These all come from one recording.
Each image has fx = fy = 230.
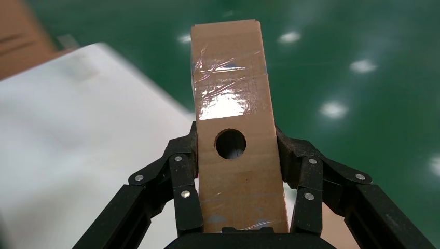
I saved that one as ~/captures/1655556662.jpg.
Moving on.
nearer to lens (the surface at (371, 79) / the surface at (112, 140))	The surface at (112, 140).
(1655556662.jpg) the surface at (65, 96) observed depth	61.7 centimeters.
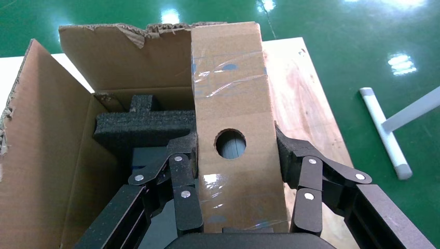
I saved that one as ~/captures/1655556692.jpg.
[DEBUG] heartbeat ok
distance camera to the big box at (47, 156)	31.6 centimeters.
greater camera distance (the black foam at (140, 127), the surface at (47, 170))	The black foam at (140, 127).
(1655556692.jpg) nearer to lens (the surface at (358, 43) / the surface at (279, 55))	The surface at (279, 55).
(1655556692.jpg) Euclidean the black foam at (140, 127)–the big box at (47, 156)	14.2 centimeters.
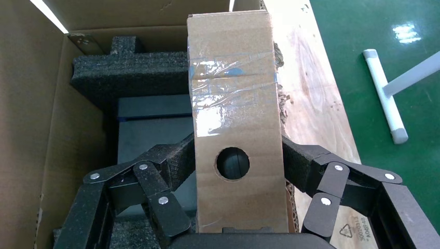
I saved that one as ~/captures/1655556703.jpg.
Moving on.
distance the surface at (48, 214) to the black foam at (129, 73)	23.8 centimeters.
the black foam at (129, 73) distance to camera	36.0 centimeters.
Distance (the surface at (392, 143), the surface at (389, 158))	9.1 centimeters.
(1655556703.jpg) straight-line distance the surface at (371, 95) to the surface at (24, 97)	151.3 centimeters.
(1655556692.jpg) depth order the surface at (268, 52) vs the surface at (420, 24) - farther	The surface at (420, 24).
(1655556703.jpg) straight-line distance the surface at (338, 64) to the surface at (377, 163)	59.4 centimeters.
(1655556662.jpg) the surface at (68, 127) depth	56.4 centimeters.
